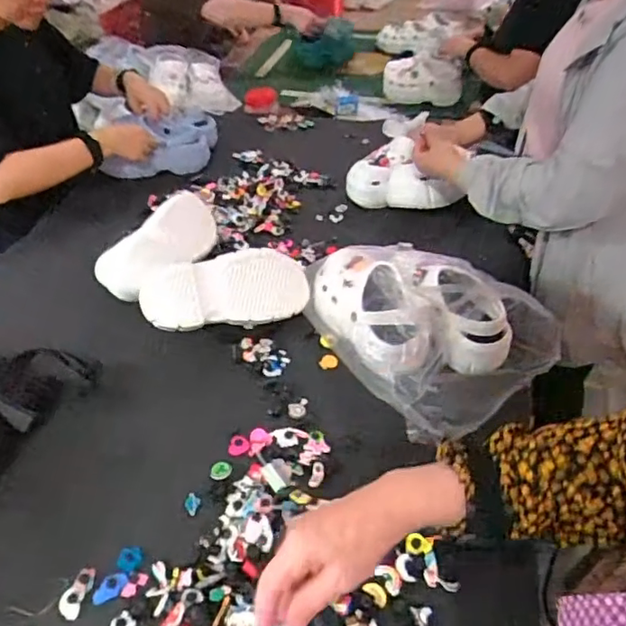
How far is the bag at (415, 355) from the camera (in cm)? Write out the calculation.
Edges: (338, 250), (487, 421)
Real size ≈ 34.4 cm
Size in the image = sqrt((487 - 338)^2 + (421 - 250)^2) = 227 px
Focal length ≈ 580 px
Distance = focal length * real size / size in the image = 580 * 34.4 / 227 = 87.9 cm
